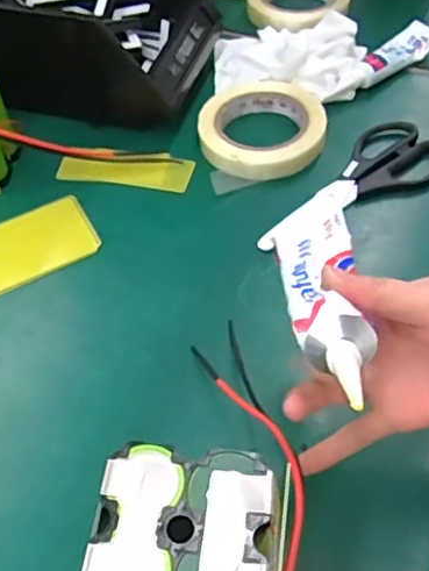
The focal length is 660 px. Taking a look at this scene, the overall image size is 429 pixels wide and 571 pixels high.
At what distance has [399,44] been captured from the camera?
673 mm

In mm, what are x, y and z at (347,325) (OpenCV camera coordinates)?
(57, 17, 285)

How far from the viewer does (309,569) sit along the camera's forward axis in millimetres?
383

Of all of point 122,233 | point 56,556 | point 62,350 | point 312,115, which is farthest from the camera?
point 312,115

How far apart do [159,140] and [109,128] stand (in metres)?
0.056

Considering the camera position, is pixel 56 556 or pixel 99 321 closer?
pixel 56 556

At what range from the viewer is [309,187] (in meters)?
0.578

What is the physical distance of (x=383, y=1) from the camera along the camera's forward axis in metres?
0.812

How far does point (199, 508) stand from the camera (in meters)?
0.266

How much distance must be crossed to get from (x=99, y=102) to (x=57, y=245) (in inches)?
6.06

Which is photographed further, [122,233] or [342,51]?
[342,51]

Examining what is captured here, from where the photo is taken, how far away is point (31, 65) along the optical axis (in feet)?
1.944

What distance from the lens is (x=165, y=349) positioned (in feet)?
1.571

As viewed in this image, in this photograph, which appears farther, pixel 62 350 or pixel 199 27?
pixel 199 27

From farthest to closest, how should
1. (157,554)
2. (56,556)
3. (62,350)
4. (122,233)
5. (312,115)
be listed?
(312,115) → (122,233) → (62,350) → (56,556) → (157,554)

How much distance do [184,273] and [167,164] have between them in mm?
120

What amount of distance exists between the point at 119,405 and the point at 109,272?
0.115m

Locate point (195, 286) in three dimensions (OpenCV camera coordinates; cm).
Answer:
(-1.5, 0.1, 51.3)

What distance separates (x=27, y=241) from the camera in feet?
1.797

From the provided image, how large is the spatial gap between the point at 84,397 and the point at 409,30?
19.76 inches

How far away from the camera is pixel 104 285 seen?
1.689 ft

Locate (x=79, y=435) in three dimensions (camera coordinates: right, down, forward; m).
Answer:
(-0.090, 0.100, 0.439)

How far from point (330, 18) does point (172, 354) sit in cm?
42.4
